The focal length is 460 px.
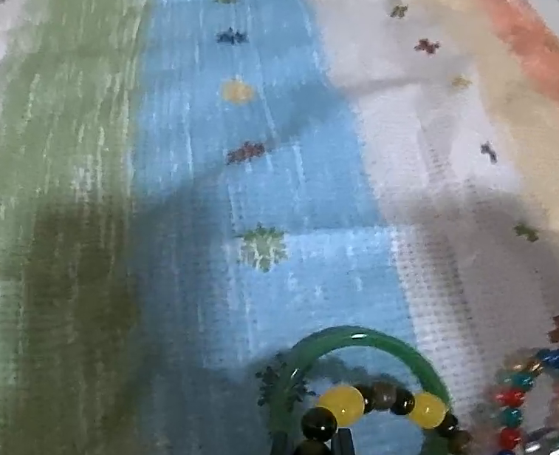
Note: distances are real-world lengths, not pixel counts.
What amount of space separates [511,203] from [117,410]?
0.222 metres

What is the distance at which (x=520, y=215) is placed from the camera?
0.747ft

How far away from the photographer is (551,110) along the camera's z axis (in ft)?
1.012

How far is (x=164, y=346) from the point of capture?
0.552ft

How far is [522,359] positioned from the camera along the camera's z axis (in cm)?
18.0

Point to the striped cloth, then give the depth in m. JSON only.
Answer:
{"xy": [82, 217], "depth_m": 0.198}

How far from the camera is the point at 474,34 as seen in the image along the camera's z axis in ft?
1.166

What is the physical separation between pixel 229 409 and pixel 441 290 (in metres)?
0.107

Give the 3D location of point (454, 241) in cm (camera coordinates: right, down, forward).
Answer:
(8.5, 0.4, 21.1)

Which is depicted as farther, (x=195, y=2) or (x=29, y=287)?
(x=195, y=2)

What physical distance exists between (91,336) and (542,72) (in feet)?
1.328

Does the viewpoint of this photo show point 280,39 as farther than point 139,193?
Yes

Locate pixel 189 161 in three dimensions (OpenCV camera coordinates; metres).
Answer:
(-0.044, -0.034, 0.222)

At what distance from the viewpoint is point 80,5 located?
306 millimetres

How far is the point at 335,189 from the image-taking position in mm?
218

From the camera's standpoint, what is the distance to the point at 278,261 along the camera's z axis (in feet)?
0.635

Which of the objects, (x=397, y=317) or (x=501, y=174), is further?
(x=501, y=174)

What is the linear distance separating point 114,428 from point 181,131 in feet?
0.495

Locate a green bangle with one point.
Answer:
(362,339)
